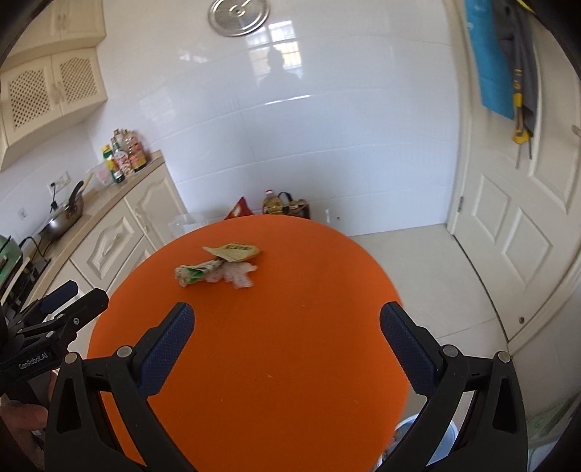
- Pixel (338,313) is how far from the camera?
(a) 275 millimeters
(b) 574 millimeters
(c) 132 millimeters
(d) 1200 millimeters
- a
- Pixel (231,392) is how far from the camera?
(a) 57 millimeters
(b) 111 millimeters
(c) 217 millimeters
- c
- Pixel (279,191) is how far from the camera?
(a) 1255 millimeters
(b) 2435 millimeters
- a
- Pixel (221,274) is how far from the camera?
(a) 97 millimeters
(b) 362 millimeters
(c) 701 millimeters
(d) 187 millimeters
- b
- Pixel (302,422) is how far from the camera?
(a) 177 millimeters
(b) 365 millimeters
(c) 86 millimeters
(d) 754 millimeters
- a
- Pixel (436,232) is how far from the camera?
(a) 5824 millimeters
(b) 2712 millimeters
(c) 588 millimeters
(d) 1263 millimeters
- d
